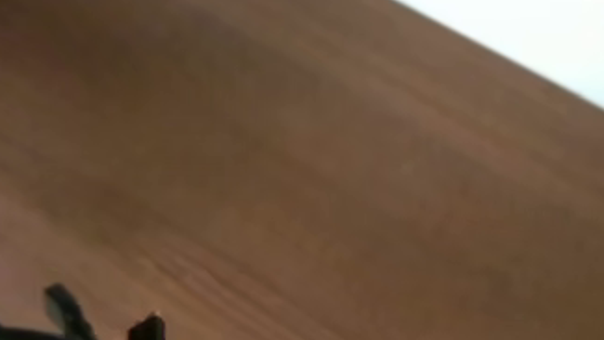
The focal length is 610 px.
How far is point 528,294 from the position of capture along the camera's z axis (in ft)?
1.760

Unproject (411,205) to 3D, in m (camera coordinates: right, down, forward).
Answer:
(0.108, 0.034, 0.580)

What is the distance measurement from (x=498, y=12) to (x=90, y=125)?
43.9 cm

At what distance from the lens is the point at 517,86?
2.176 feet

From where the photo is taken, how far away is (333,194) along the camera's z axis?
1.908 feet

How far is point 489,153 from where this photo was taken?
615mm

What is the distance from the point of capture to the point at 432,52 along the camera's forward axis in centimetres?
67.9

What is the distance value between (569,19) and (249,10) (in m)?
0.348

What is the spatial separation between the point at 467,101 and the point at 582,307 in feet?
0.817

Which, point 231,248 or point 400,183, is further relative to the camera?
point 400,183

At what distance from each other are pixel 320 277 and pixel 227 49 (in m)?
0.274

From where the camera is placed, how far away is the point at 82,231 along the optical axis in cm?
55.2

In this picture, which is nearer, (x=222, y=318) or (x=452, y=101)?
(x=222, y=318)

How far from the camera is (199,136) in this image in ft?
1.993

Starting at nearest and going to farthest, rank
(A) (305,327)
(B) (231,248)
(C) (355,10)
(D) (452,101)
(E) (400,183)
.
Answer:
(A) (305,327), (B) (231,248), (E) (400,183), (D) (452,101), (C) (355,10)

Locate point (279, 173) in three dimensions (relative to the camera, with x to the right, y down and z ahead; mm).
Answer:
(-19, 4, 590)

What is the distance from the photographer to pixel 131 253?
0.543 meters

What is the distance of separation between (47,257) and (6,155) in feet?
0.369

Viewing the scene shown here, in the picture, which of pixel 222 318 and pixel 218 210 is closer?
pixel 222 318

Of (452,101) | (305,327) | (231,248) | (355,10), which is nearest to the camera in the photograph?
(305,327)

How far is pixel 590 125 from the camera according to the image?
2.105 feet

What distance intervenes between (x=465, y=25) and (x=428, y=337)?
370 mm

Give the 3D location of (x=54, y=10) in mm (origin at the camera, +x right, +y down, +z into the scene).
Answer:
(-254, -167, 678)
